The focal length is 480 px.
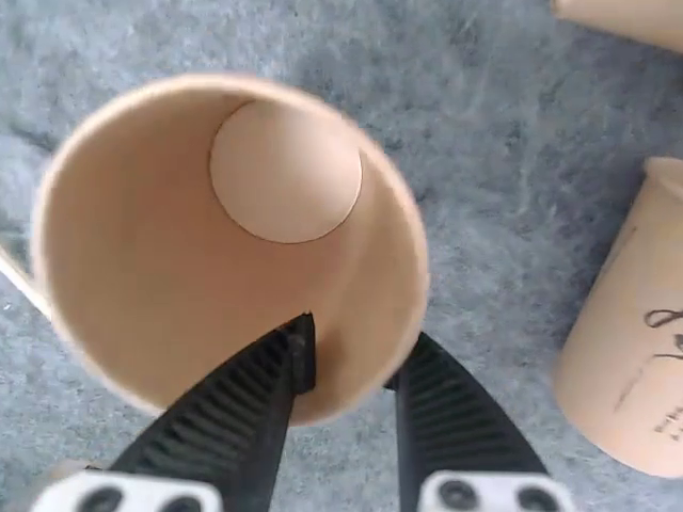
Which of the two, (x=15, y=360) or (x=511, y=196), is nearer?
(x=511, y=196)

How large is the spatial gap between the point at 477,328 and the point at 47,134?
17.1cm

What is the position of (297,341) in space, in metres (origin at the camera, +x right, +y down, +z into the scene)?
(-0.014, 0.021, 0.117)

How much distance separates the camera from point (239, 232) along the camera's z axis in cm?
16.6

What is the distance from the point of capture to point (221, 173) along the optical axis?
161 millimetres

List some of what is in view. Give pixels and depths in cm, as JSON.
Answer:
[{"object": "paper cup", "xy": [235, 245], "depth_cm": 16.2}]

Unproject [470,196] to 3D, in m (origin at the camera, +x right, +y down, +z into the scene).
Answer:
(0.042, -0.022, 0.173)

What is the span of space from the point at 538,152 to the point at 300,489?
0.588 ft

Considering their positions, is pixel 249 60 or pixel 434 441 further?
pixel 249 60

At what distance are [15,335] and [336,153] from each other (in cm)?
14.8

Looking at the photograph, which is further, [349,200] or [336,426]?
[336,426]

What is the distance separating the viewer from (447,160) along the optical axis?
168 mm

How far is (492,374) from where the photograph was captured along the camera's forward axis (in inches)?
7.93

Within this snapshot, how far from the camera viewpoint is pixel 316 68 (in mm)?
158

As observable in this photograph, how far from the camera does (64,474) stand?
0.222m

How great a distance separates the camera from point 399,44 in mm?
155

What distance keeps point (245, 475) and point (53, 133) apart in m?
0.141

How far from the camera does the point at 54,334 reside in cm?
19.2
